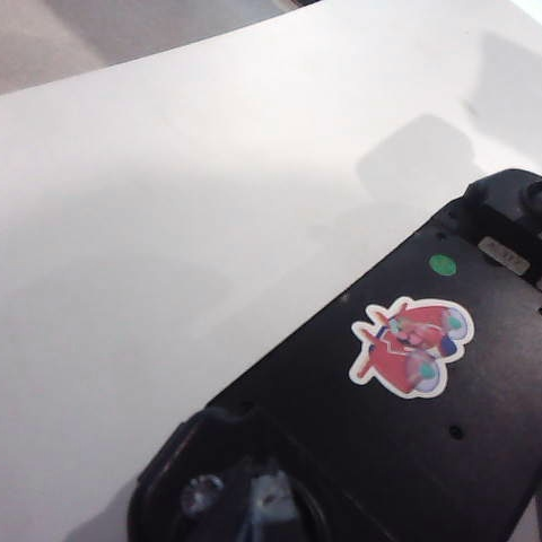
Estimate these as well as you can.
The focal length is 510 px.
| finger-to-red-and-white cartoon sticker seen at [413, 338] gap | 87 millimeters |
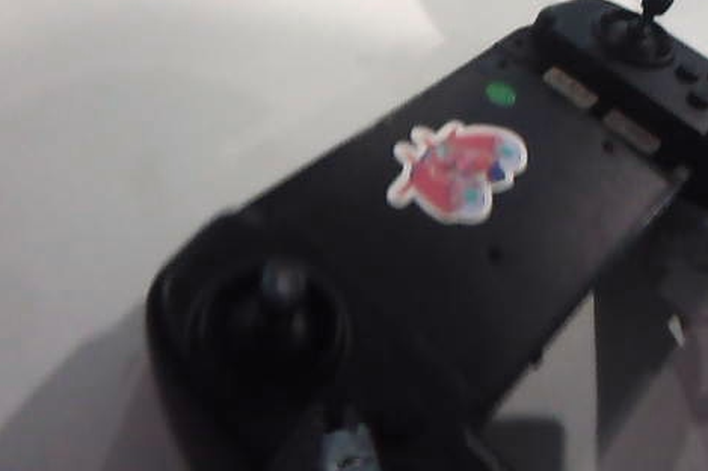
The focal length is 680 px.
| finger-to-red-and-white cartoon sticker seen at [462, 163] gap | 123 millimeters |
